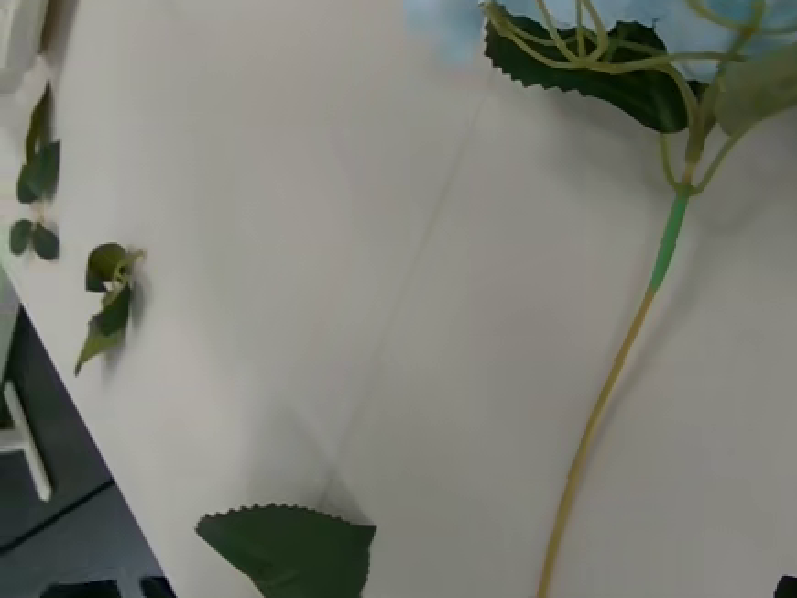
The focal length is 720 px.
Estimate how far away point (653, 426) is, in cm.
23.3
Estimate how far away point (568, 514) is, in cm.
25.5
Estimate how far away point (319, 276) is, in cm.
35.6
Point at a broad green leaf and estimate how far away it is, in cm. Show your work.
Position in the image: (316, 576)
Edge pixels: (216, 551), (360, 590)
Size in pixels = sqrt((360 - 216)^2 + (590 - 551)^2) = 149 px
Real size ≈ 7.4 cm
Depth = focal length * real size / size in pixels = 720 * 7.4 / 149 = 35.8 cm
